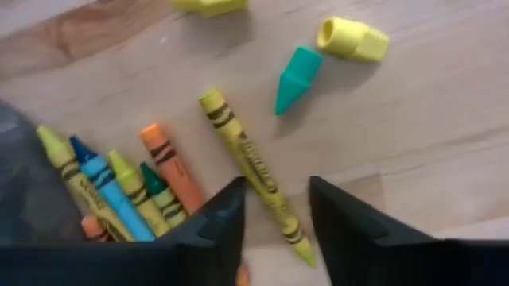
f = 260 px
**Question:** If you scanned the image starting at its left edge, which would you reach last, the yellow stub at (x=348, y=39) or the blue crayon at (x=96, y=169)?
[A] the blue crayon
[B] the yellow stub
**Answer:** [B]

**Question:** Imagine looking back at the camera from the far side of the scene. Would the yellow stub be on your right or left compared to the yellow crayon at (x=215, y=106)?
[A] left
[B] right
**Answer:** [A]

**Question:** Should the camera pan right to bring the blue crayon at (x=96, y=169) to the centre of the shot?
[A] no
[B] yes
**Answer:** [A]

